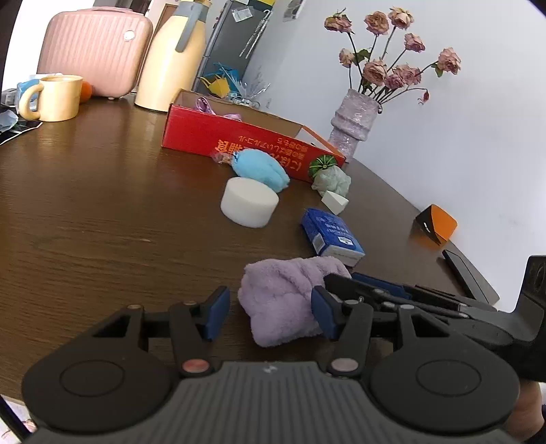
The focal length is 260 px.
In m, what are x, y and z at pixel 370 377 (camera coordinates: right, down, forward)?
(0.025, 0.037, 0.052)

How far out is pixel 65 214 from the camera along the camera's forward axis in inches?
6.66

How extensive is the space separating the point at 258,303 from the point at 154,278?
0.078 m

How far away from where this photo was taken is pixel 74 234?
0.523 feet

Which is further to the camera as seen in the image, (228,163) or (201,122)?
(228,163)

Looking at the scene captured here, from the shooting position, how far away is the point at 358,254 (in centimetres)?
26.7

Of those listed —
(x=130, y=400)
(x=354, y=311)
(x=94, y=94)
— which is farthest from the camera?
(x=94, y=94)

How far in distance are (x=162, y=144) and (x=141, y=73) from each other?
0.325 metres

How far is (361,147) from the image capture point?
0.989 meters

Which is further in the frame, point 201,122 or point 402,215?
point 402,215

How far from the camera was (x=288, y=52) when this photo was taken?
173.9 centimetres

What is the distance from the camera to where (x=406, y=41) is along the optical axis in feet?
1.584

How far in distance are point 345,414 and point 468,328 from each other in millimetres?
105

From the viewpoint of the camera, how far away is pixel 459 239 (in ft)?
1.945

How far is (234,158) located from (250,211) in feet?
0.415

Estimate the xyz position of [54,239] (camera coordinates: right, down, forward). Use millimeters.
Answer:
(-169, 8, 145)

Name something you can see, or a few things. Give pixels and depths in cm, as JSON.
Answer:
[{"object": "tabletop", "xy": [102, 218], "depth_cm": 18.7}, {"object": "purple fluffy cloth", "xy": [284, 301], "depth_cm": 14.6}, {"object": "red box", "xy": [239, 135], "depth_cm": 37.1}]

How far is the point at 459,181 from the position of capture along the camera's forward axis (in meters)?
0.597
